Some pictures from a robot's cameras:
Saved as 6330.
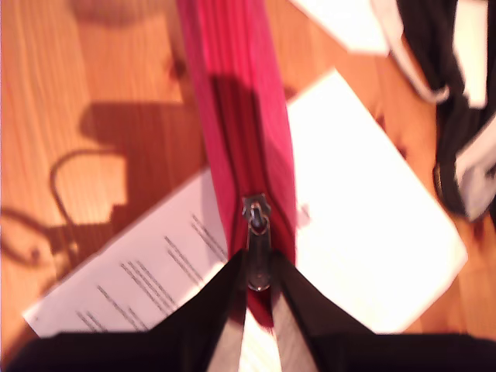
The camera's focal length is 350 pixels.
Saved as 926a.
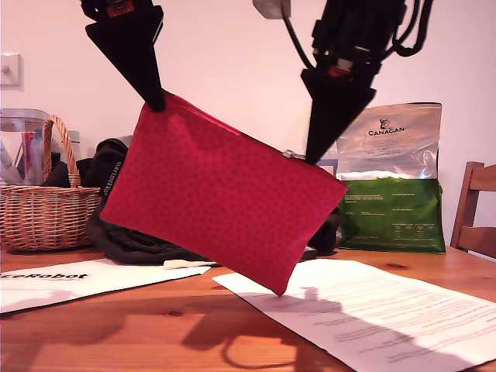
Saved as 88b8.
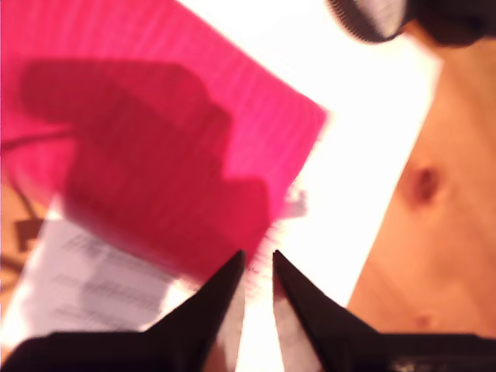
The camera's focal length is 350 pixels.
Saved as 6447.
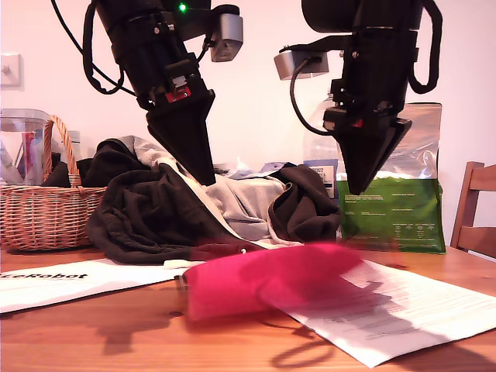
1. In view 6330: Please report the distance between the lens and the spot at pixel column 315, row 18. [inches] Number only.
11.5
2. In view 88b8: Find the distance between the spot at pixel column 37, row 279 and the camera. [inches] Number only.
8.4
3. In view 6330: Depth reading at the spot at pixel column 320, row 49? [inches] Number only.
11.5
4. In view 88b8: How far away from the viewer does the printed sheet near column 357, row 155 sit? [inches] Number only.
10.3
